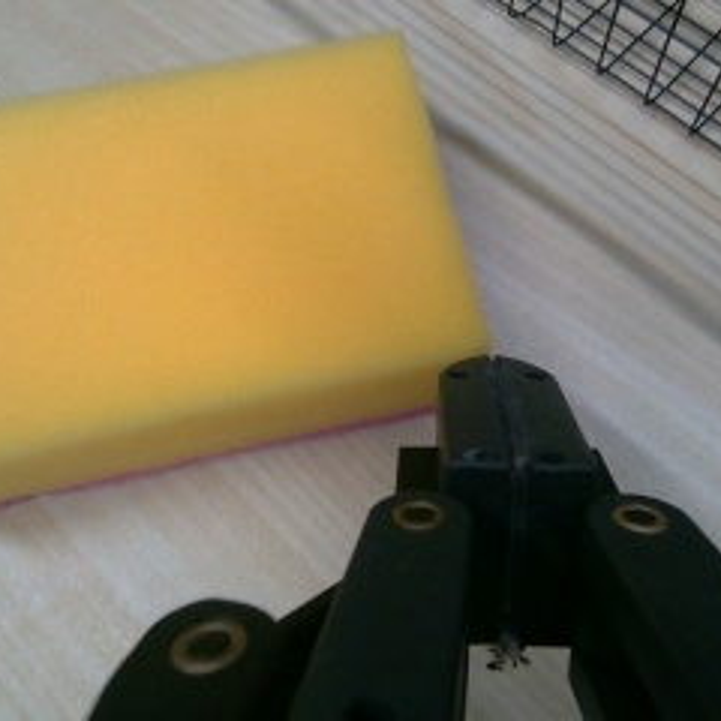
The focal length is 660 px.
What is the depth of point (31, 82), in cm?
16.0
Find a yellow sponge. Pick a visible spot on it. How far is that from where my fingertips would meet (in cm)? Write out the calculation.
Where the fingertips would meet: at (477, 398), depth ≈ 11.2 cm
Yellow sponge: at (142, 277), depth ≈ 10.8 cm
Ahead = object depth − fingertip depth = 10.8 − 11.2 = -0.4 cm
Right of the fingertips ≈ -5.6 cm
Down from the fingertips ≈ -2.0 cm
Distance = √(ahead² + right² + down²) = √((-0.4)² + (-5.6)² + (-2.0)²) = 6.0 cm
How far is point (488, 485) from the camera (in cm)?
7.5
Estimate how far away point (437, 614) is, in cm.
5.5
